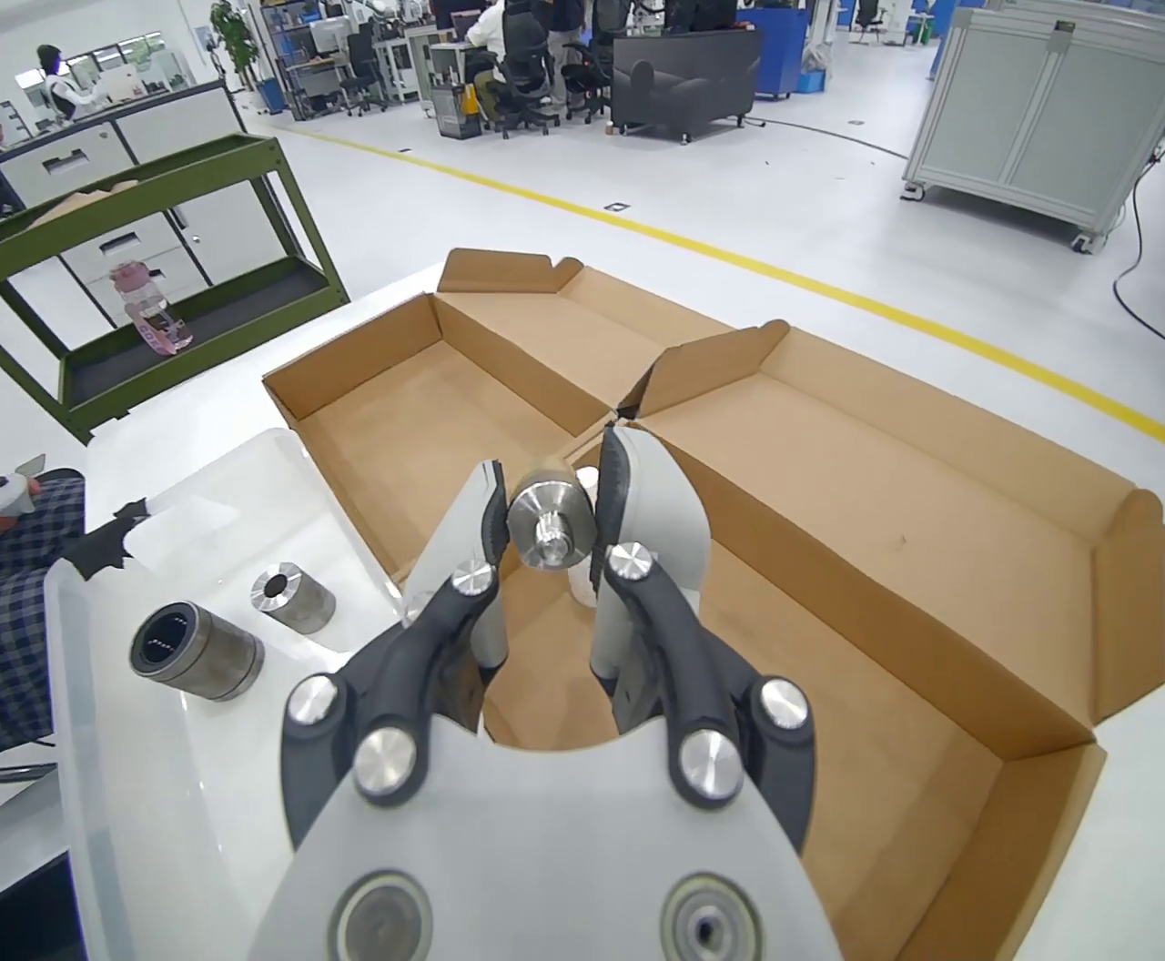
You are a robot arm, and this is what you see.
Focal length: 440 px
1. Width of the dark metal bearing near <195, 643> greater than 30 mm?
yes
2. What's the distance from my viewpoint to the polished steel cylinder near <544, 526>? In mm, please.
Its depth is about 110 mm.
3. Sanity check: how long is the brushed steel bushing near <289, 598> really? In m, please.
Around 0.06 m long.
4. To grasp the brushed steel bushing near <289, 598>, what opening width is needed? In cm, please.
Maybe 4 cm.
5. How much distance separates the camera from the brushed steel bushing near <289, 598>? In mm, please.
About 303 mm.
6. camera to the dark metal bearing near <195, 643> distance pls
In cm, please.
I'd estimate 27 cm.
